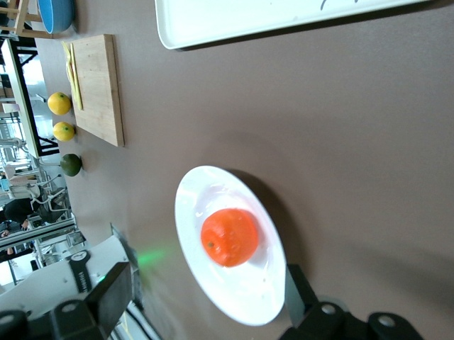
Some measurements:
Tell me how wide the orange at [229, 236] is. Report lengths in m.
roughly 0.067 metres
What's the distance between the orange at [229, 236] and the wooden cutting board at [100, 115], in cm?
Roughly 51.1 centimetres.
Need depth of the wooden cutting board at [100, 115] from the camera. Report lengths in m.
0.659 metres.
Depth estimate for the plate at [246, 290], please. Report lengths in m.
Somewhere near 0.365 metres.
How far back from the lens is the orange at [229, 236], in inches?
12.3 inches or so.
